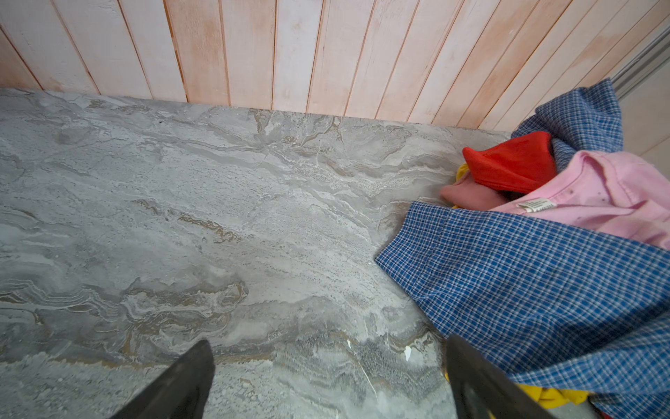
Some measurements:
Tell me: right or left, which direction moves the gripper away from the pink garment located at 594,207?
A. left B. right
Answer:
A
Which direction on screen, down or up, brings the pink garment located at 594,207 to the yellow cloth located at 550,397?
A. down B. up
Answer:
A
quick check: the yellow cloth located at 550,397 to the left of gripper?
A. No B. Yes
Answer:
A
